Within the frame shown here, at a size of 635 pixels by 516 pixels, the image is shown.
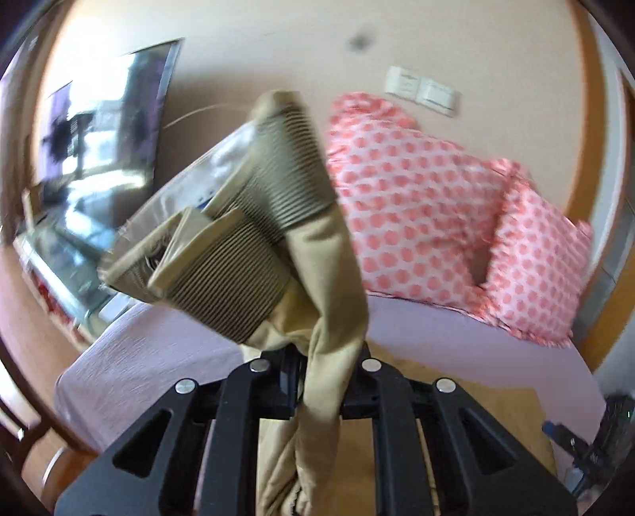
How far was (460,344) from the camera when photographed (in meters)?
0.364

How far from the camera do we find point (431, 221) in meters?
0.456

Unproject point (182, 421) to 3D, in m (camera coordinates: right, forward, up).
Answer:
(-0.038, 0.050, -0.046)

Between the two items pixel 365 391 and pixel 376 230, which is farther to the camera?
pixel 376 230

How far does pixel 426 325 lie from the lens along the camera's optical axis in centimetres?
39.4

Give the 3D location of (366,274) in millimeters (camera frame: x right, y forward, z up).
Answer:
(92, 444, -28)

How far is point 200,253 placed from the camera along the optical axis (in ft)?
0.247

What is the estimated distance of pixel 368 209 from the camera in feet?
1.478

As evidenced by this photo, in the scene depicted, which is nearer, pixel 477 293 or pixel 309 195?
pixel 309 195

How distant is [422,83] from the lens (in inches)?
17.56

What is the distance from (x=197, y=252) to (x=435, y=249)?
0.468 metres

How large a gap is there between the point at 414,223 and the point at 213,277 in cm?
44.2

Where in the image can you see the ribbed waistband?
[246, 273]

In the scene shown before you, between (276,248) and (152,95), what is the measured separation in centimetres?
73.2

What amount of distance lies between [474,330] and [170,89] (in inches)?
42.05

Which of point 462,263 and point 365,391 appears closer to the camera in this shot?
point 365,391

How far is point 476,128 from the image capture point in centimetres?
46.0

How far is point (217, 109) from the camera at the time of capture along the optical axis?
563mm

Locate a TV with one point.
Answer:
(103, 131)
